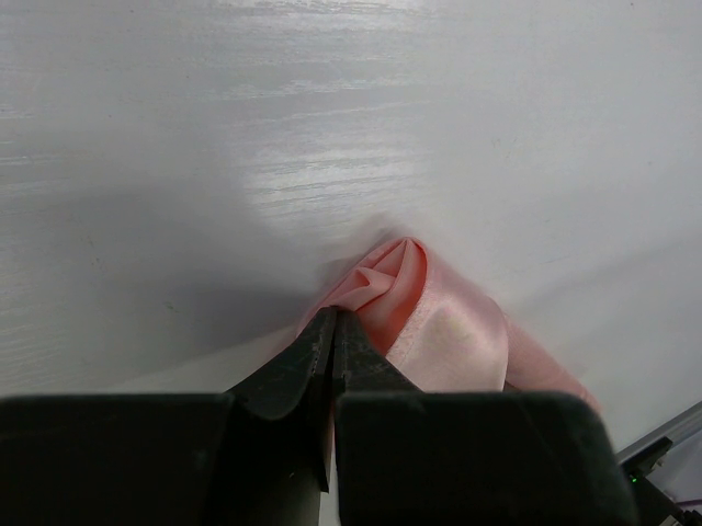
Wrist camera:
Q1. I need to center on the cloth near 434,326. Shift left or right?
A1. Right.

